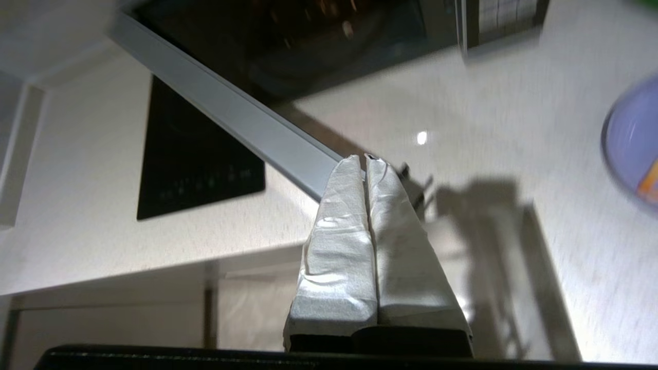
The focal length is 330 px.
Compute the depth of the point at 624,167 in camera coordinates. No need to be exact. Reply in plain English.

That's 0.39 m.

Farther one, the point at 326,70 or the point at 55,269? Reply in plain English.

The point at 55,269.

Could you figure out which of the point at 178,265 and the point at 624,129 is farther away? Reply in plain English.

The point at 178,265 is farther.

